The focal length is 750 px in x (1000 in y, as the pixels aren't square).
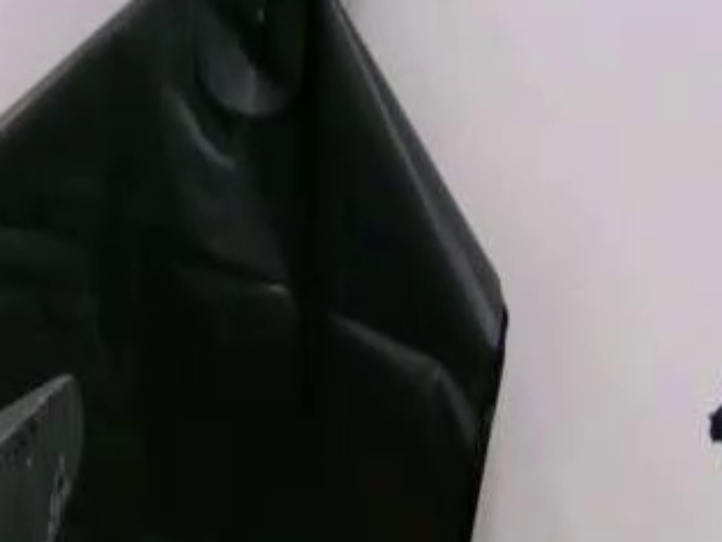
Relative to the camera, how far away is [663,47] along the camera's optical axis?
0.363m

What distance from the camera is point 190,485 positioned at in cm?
38.0

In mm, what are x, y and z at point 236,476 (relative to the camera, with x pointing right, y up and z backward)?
(-64, -79, -376)

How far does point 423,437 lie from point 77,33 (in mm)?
251

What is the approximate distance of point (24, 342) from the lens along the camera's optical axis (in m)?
0.377

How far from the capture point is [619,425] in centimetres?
37.5

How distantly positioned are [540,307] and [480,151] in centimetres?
6.5

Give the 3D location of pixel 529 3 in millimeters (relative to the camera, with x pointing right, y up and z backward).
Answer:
(79, 94, -372)

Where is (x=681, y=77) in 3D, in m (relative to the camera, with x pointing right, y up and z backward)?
(0.147, 0.066, -0.362)

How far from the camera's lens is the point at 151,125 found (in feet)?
1.215

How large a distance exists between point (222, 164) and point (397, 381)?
0.390 ft

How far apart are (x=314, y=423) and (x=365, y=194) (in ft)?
0.284

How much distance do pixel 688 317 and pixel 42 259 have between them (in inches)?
12.54

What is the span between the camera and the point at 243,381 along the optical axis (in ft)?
1.228

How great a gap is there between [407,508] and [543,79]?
0.545 ft

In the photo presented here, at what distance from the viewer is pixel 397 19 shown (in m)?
0.380

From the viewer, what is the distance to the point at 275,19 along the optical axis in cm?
36.7

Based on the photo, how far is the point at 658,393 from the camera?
1.217ft
